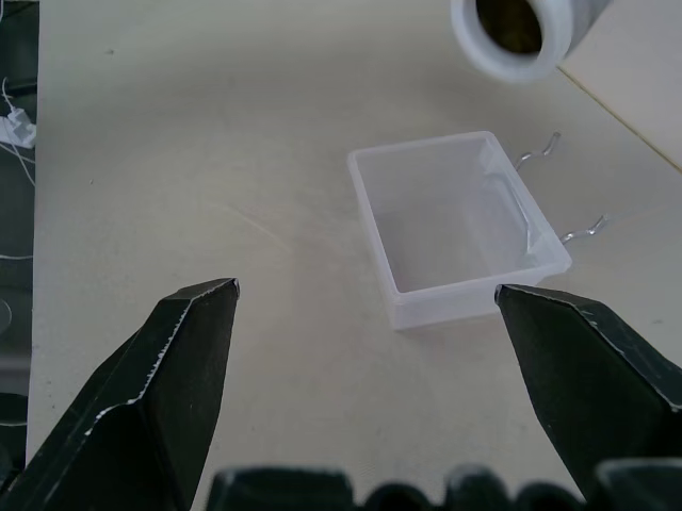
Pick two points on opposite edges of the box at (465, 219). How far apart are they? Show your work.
Real size ~ 8.3 cm
Edge pixels: (369, 247), (533, 200)
Apparent size = sqrt((533 - 369)**2 + (247 - 200)**2) = 171 px
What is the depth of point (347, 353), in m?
0.185
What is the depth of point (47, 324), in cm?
19.7
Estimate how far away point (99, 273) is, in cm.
21.4
